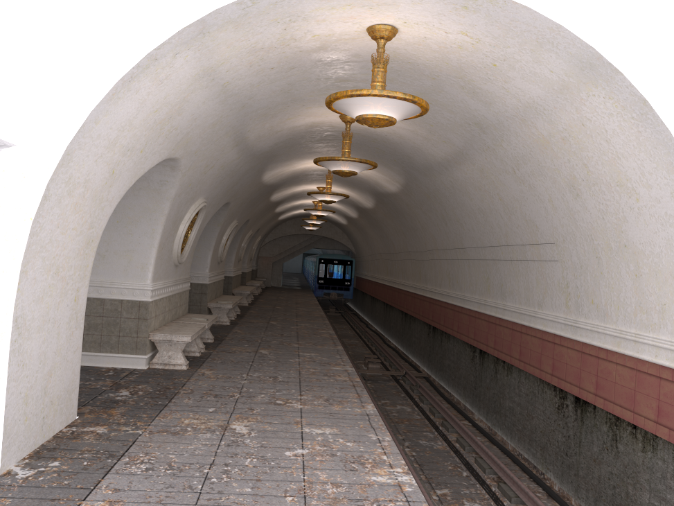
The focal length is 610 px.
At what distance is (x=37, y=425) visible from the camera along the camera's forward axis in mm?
5157

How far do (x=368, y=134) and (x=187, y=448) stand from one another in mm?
6797

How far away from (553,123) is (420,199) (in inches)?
288

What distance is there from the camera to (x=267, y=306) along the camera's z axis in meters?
21.5

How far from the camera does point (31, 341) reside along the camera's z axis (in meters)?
4.92

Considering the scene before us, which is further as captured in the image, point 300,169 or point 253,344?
point 300,169

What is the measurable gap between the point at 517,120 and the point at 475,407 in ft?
21.6

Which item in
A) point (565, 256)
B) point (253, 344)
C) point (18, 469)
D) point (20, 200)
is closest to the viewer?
point (18, 469)

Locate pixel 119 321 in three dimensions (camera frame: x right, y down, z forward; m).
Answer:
(-3.12, 0.99, 8.85)

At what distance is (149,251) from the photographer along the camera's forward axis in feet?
29.1

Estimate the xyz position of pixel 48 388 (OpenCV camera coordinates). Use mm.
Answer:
(-2498, 1171, 5342)

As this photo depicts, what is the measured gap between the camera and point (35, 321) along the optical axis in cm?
496

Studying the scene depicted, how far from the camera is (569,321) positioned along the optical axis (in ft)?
25.5

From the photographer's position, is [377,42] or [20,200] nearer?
[377,42]

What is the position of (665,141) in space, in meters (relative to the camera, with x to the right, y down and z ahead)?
(2.71, -0.92, 5.04)

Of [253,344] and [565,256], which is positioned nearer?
[565,256]

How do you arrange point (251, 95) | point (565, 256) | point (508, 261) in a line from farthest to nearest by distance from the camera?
point (508, 261)
point (565, 256)
point (251, 95)

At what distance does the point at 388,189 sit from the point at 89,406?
33.0 ft

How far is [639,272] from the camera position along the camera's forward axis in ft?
20.2

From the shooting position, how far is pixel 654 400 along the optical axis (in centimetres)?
591

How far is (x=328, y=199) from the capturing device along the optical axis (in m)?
14.2

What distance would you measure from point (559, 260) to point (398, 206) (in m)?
8.39

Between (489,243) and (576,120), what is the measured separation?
4.83 meters
